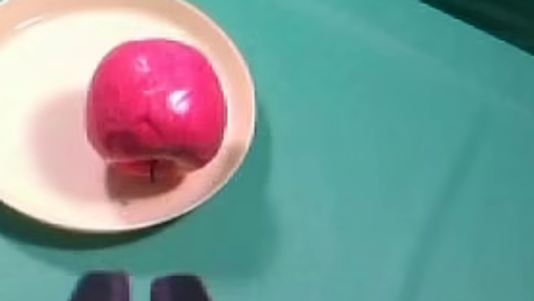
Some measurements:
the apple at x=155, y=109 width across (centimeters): 7.3
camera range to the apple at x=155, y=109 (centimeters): 47.6
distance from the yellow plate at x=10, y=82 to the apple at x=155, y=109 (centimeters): 12.4
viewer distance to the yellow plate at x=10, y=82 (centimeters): 56.6
